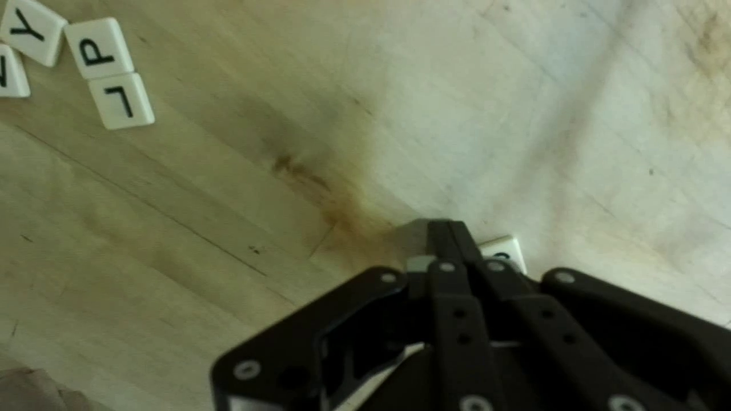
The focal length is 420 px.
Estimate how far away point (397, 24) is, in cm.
14.6
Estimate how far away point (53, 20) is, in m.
0.147
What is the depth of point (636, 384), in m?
0.074
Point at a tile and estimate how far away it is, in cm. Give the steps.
Position in the image: (95, 37)
Edge pixels: (74, 57), (124, 40)
Apparent size = sqrt((124 - 74)^2 + (57 - 40)^2) = 53 px
True size ≈ 2.0 cm
Distance = focal length * true size / apparent size = 420 * 2.0 / 53 = 15.8 cm
